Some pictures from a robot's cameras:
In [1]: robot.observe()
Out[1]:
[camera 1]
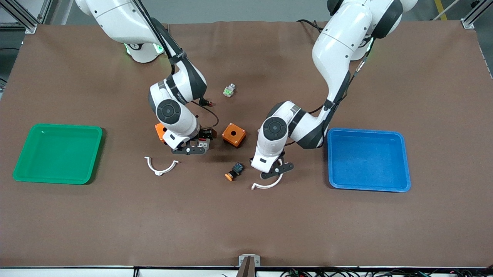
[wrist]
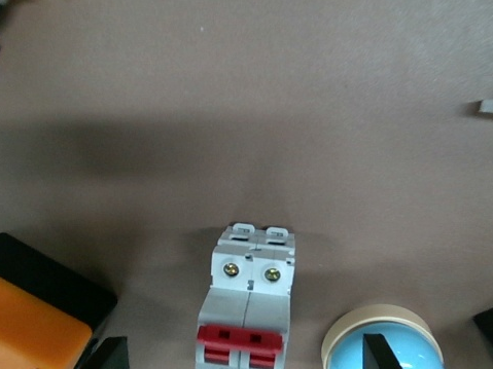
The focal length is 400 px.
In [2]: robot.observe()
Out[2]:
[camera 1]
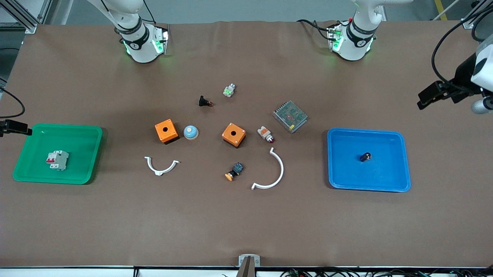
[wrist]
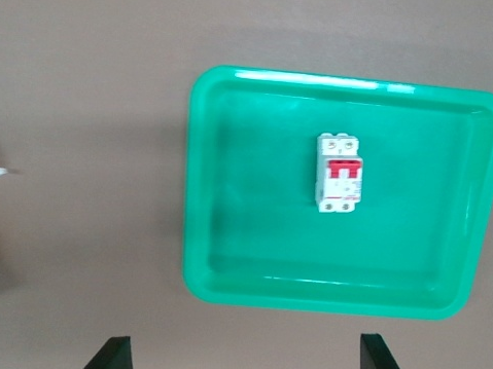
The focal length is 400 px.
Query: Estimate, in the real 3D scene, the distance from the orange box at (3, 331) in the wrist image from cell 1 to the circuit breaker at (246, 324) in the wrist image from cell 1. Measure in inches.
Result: 4.3
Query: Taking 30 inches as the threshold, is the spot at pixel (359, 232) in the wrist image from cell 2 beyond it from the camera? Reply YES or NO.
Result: NO
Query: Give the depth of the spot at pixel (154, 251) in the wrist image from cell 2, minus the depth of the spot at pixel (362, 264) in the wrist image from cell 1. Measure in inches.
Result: 10.7
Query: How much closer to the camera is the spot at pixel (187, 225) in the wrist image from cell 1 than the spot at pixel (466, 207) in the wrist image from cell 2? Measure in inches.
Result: 8.7
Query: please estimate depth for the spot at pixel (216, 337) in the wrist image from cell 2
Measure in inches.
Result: 19.8
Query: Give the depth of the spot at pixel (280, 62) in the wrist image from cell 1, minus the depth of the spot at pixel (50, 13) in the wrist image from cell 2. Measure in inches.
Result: -9.2
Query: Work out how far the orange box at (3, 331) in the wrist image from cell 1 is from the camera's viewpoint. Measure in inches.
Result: 6.9
